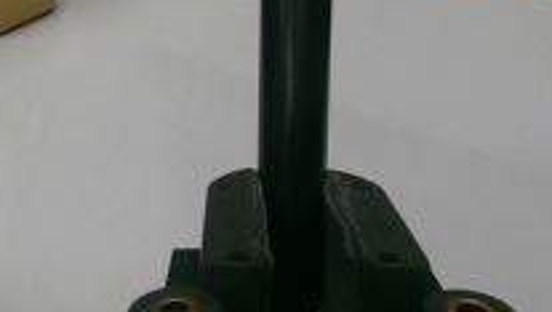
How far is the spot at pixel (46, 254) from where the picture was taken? about 18.6 centimeters
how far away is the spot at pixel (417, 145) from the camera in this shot about 23.7 centimeters
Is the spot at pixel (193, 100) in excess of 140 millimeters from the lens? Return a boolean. true
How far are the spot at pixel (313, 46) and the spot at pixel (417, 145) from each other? about 15.9 centimeters
